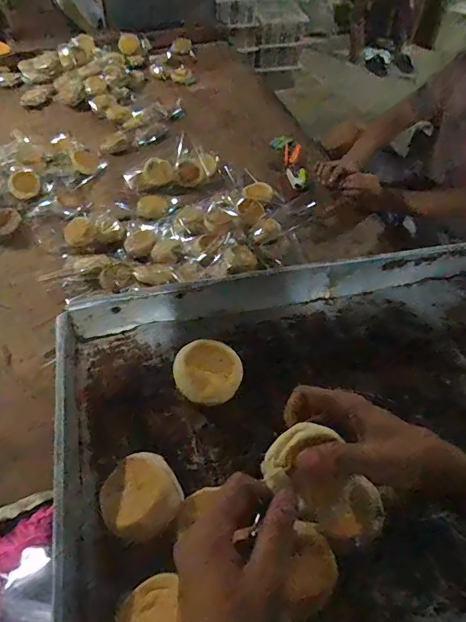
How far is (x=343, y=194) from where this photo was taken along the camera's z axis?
3.769ft

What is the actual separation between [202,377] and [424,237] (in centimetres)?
118.9

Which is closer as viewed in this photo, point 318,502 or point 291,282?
point 318,502

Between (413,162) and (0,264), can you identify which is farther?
(413,162)

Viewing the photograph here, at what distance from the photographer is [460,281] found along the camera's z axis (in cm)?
65.5

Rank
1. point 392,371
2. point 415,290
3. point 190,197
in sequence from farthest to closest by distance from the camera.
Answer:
point 190,197 > point 415,290 > point 392,371

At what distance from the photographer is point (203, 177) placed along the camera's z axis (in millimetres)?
1150

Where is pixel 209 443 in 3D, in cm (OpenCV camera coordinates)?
(-2.6, 14.4, 48.2)

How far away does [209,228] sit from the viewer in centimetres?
101.6

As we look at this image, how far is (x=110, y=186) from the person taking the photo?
119.5 cm

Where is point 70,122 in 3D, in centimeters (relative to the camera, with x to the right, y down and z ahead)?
(-53.0, -61.5, 141.8)

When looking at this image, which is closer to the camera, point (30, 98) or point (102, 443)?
point (102, 443)

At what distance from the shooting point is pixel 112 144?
51.07 inches

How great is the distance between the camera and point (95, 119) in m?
1.425

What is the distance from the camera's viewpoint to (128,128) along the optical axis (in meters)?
1.340

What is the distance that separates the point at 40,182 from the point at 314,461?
3.650 feet

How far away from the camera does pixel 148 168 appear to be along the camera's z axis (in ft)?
3.856

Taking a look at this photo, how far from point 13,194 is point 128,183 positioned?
29.8 centimetres

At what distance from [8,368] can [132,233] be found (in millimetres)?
420

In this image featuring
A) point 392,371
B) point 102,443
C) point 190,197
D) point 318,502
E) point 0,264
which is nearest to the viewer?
point 318,502

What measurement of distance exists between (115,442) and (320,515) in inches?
9.26

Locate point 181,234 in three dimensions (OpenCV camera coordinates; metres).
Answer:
(-0.121, -0.180, 1.028)

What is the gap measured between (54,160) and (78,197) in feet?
0.538
